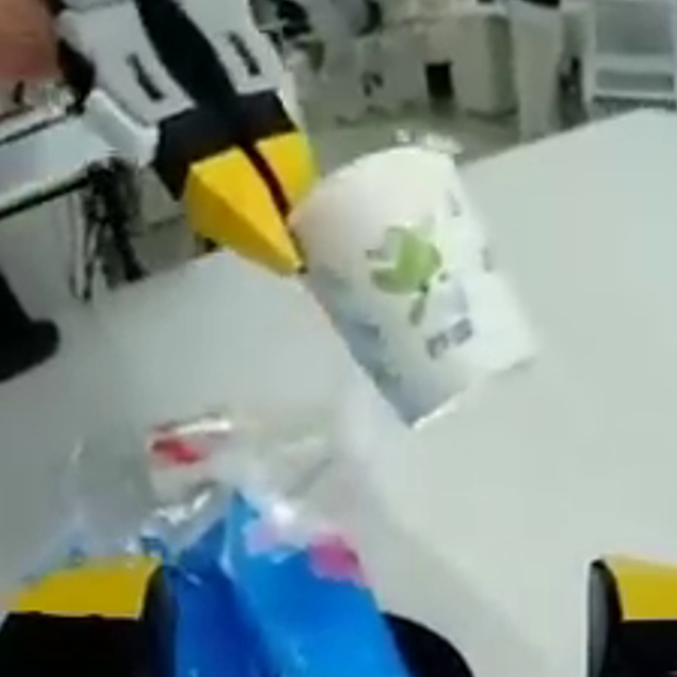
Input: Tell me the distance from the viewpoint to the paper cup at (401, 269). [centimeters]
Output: Around 19.6 cm.
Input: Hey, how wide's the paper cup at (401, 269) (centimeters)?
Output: Around 5.7 cm.
